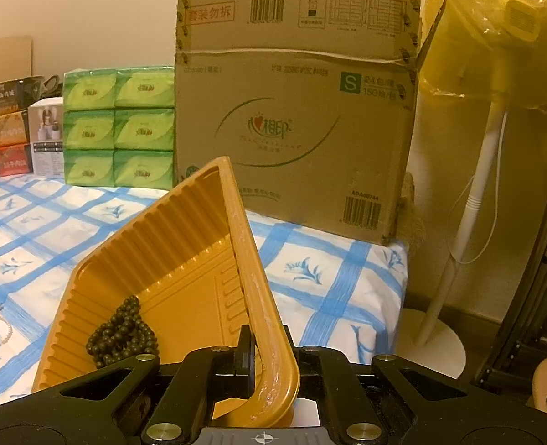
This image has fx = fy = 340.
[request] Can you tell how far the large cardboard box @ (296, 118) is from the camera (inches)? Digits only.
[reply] 19.0
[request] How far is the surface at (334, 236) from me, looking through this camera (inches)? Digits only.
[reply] 20.3
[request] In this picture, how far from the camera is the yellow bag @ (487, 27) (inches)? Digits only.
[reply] 19.2
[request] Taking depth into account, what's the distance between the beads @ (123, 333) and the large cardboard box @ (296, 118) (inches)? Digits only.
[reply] 14.6
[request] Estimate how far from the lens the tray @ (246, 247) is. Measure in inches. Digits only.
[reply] 6.4
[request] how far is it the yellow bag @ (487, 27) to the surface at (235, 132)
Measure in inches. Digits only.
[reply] 21.2
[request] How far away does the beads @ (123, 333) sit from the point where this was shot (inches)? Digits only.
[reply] 9.7
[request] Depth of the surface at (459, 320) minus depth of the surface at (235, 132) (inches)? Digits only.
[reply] 18.3
